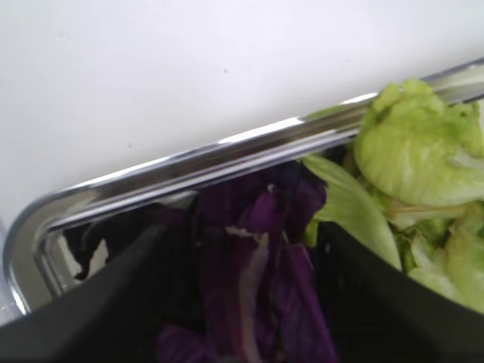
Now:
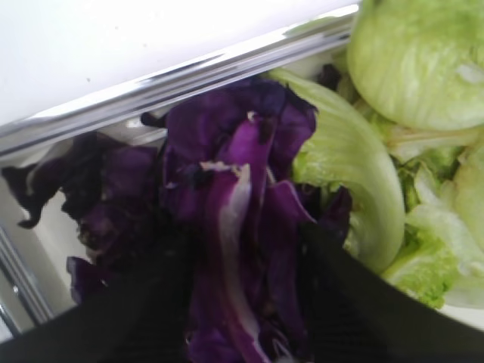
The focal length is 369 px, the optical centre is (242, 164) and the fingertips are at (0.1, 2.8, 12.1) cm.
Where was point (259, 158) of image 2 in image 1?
[276, 225]
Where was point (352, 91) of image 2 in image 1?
[356, 169]
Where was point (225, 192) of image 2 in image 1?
[247, 256]
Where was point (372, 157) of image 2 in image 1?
[374, 227]
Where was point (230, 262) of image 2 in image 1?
[247, 319]
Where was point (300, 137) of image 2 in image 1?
[312, 207]
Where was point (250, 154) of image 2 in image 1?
[269, 222]
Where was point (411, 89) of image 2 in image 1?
[407, 175]
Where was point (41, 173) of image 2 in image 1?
[93, 232]
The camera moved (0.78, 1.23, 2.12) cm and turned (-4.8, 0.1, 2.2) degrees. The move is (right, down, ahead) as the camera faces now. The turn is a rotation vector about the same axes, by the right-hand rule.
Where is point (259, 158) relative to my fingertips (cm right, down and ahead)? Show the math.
Same point in image 1: (276, 225)
Lens distortion: small
With the camera's turn undone = (276, 225) rotated by (4.8, -0.1, -2.2) degrees = (277, 192)
Disparity in y = 192 − 158 = 34 px
Pixels from centre = 192 − 164 = 28 px
Depth = (focal length × move down − pixels from centre × move ahead) / disparity = (369 × 1.23 − 28 × 2.12) / 34 = (453.87 − 59.36) / 34 = 394.51 / 34 = 11.6 cm
Right of the camera = (x − centre x) × depth / focal length = (259 − 242) × 11.6 / 369 = 0.5 cm
Down from the camera = (y − centre y) × depth / focal length = (158 − 164) × 11.6 / 369 = -0.2 cm
Offset = (right, down, depth) − fingertips = (0.5, -0.2, 11.6) − (0.1, 2.8, 12.1) = (0.4, -3.0, -0.5) cm
Between the fingers? no
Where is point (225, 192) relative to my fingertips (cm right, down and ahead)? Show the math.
Same point in image 1: (247, 256)
Lens distortion: small
With the camera's turn undone = (247, 256) rotated by (4.8, -0.1, -2.2) degrees = (249, 224)
Disparity in y = 224 − 192 = 32 px
Pixels from centre = 224 − 164 = 60 px
Depth = (focal length × move down − pixels from centre × move ahead) / disparity = (369 × 1.23 − 60 × 2.12) / 32 = (453.87 − 127.2) / 32 = 326.67 / 32 = 10.2 cm
Right of the camera = (x − centre x) × depth / focal length = (225 − 242) × 10.2 / 369 = -0.5 cm
Down from the camera = (y − centre y) × depth / focal length = (192 − 164) × 10.2 / 369 = 0.8 cm
Offset = (right, down, depth) − fingertips = (-0.5, 0.8, 10.2) − (0.1, 2.8, 12.1) = (-0.6, -2.0, -1.9) cm
Between the fingers? no
